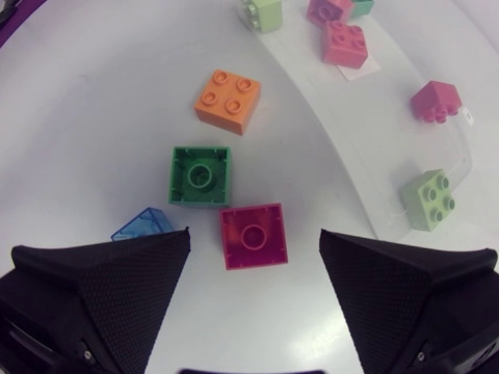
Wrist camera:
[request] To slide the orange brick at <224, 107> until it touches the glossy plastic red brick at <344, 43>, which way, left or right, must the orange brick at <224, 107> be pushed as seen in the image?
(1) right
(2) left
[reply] (1) right
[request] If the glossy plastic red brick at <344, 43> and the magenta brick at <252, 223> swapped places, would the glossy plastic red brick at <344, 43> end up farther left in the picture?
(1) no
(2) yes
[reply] (2) yes
